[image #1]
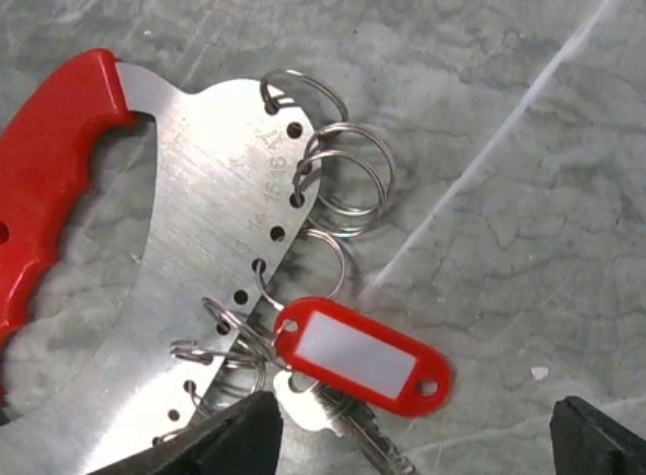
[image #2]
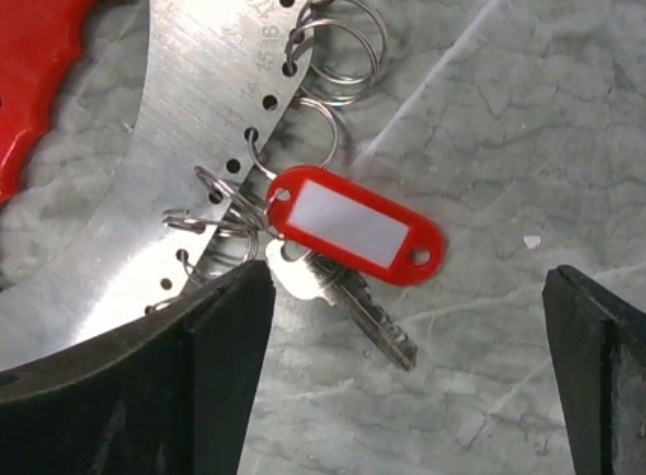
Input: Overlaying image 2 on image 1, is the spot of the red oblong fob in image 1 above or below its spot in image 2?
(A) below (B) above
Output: A
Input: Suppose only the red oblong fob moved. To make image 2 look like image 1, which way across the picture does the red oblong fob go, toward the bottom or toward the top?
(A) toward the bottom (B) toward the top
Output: A
